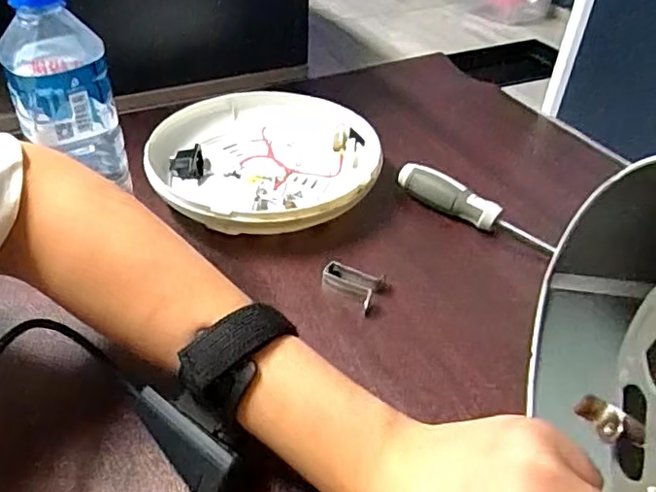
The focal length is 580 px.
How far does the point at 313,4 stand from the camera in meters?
0.920

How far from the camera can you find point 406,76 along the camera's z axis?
74.6 centimetres

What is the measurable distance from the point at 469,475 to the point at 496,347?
15.9 cm

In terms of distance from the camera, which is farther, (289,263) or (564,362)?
(289,263)

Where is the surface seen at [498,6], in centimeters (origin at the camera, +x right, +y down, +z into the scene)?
(26.4, -37.8, 94.1)

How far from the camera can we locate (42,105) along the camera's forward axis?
33.1cm

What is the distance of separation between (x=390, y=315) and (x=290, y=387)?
5.94 inches

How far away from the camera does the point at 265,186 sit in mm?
511

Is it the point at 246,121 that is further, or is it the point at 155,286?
the point at 246,121

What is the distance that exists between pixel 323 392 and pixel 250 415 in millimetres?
36

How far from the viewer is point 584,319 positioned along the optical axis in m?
0.322

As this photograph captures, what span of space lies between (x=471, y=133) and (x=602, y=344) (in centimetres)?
36.2

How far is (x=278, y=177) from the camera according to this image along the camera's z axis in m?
0.517

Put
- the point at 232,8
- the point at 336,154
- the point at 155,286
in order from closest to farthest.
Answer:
the point at 155,286 < the point at 336,154 < the point at 232,8

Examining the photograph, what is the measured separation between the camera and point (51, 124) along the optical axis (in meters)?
0.339

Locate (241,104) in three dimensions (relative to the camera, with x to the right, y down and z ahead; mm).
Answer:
(-92, -150, 601)

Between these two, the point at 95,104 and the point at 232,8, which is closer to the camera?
the point at 95,104

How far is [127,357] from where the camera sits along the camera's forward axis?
0.333m

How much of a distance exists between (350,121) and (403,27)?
38.8 centimetres

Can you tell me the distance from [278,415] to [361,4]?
82.4cm

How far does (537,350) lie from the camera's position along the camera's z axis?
0.329m

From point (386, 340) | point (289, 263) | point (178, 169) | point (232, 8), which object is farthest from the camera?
point (232, 8)

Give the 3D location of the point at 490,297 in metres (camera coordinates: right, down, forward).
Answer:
(0.112, 0.035, 0.431)
